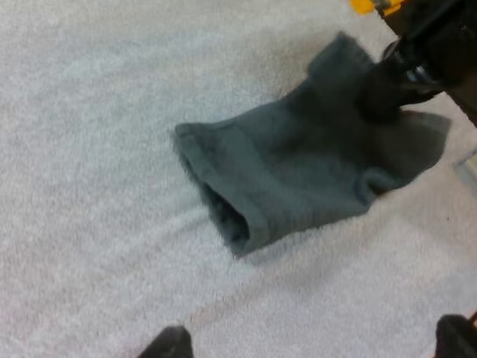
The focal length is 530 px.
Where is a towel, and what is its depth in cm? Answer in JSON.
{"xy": [299, 164], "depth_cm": 50.0}
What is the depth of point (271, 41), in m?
0.552
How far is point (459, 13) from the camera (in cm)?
38.2
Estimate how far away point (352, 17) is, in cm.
63.9
